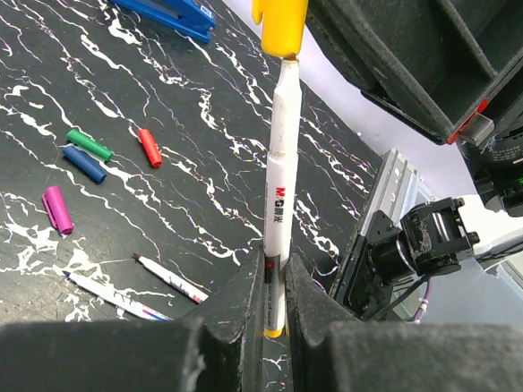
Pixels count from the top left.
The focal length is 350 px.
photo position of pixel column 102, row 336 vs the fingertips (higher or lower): lower
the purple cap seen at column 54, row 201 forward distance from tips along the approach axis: 12 cm
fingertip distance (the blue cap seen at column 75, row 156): 27 cm
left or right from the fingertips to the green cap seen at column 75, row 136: left
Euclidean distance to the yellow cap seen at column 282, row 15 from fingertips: 9 cm
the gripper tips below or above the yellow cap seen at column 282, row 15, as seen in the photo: below
